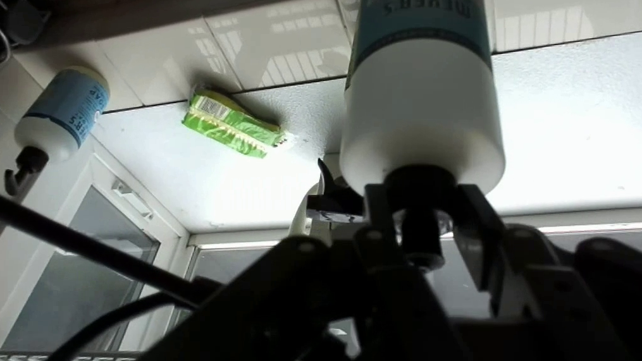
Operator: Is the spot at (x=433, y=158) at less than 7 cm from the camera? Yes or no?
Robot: no
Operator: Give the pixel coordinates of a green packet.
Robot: (x=233, y=122)
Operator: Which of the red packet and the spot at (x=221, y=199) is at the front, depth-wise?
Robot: red packet not found
